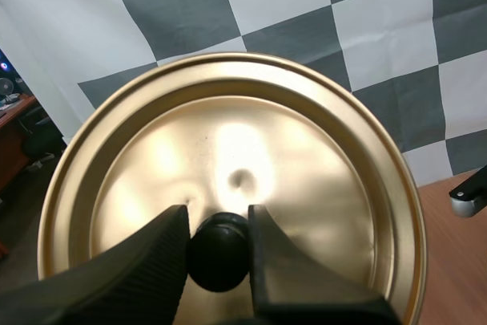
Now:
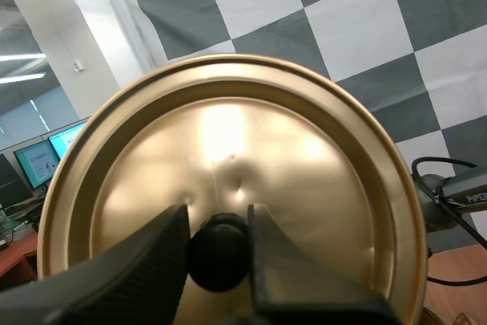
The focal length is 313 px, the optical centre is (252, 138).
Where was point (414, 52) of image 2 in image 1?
[331, 4]
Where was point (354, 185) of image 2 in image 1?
moved
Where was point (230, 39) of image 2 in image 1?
out of view
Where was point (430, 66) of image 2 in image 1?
[347, 21]
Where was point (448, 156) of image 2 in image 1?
hidden
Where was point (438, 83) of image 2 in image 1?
[353, 42]
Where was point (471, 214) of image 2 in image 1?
hidden
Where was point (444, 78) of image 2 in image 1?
[359, 36]
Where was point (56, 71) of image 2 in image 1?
out of view
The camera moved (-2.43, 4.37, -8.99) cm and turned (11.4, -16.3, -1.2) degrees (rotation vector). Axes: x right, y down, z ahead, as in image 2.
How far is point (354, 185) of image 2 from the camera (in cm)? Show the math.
Same point in image 1: it moved, so can't triangulate
Depth ≈ 14.8 cm
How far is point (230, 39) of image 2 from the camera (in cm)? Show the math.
Same point in image 1: out of view, so can't triangulate
Depth ≈ 64.1 cm
